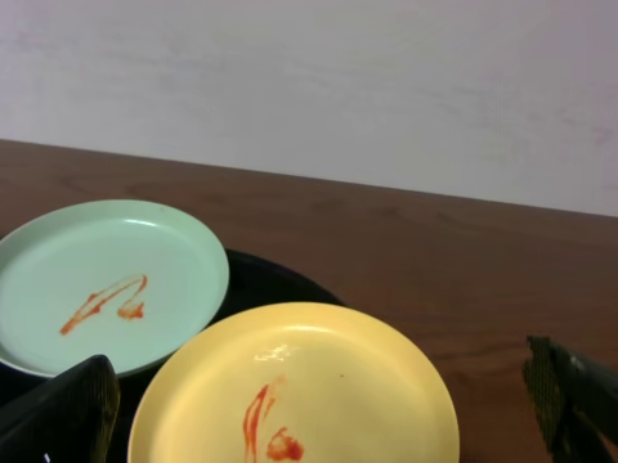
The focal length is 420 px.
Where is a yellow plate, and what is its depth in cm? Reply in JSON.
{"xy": [298, 385], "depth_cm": 28.3}
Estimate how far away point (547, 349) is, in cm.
8.8
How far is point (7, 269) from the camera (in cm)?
32.5
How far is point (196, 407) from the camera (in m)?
0.261
